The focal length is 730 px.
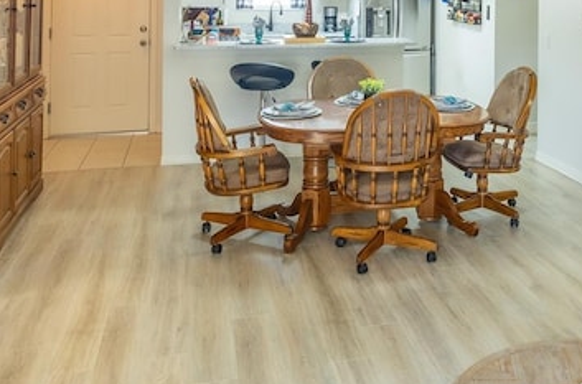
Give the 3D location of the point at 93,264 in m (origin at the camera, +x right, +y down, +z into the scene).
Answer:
(-1.13, 0.42, 4.11)

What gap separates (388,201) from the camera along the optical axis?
163 inches

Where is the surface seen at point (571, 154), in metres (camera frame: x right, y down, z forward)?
(2.35, -0.33, 6.49)

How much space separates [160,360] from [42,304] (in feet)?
2.81

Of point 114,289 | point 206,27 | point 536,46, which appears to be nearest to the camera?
point 114,289

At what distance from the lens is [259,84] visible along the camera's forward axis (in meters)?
6.21

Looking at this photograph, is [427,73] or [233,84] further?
[427,73]

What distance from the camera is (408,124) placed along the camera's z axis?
403cm

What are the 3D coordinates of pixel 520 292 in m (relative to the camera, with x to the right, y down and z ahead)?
(1.16, 0.51, 3.95)

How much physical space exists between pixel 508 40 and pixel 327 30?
1852 mm

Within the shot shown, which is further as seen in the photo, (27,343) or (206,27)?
(206,27)

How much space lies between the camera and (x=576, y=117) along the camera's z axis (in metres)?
6.37

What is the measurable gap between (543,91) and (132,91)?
406 centimetres

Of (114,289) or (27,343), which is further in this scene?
(114,289)

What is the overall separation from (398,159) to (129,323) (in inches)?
66.9

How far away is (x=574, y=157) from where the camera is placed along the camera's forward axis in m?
6.43

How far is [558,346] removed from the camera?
2118mm

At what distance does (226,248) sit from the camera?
4.45m

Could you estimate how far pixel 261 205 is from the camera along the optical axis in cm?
537

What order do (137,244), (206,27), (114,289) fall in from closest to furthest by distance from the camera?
(114,289) < (137,244) < (206,27)

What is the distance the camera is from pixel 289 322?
346 centimetres

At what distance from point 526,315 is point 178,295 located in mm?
1683

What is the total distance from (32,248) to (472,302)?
251 centimetres
